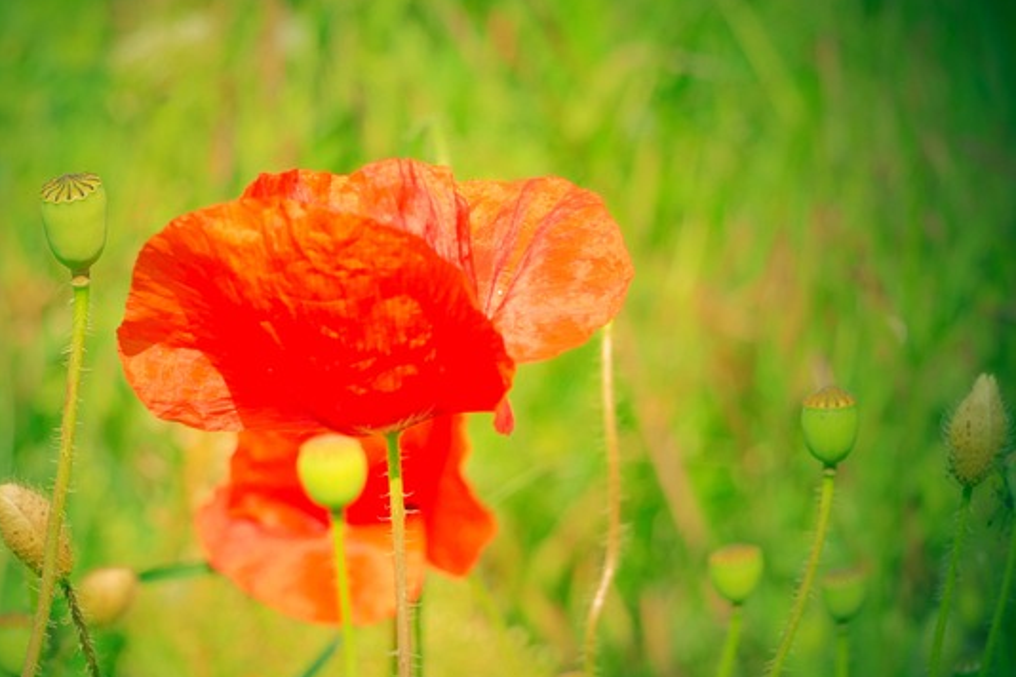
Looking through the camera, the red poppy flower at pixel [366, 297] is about 31.6 cm away.
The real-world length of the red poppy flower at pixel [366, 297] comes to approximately 7.3 cm.
